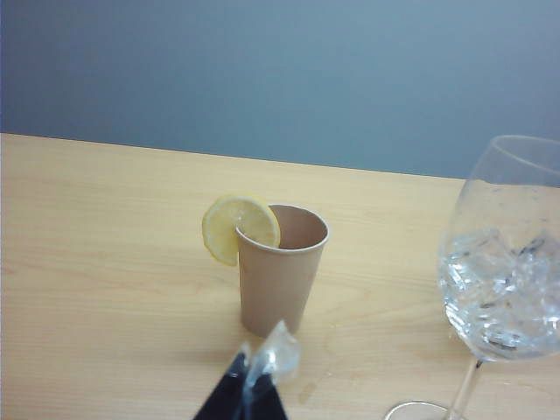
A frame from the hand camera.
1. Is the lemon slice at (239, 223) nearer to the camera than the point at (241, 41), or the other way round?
The lemon slice at (239, 223)
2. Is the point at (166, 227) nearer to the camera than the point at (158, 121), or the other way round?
The point at (166, 227)
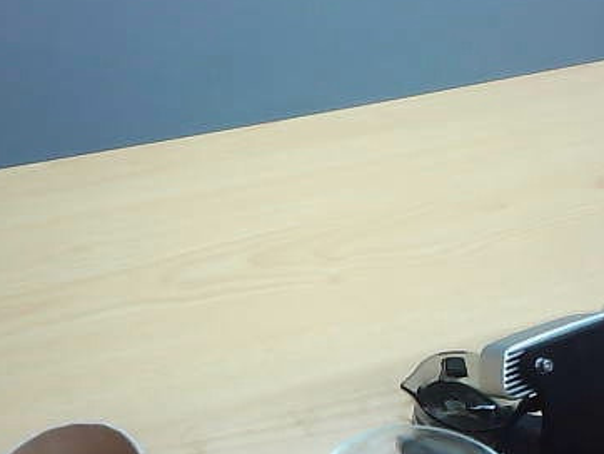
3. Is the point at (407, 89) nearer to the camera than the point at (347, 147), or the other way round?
The point at (347, 147)
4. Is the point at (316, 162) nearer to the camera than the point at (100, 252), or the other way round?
The point at (100, 252)
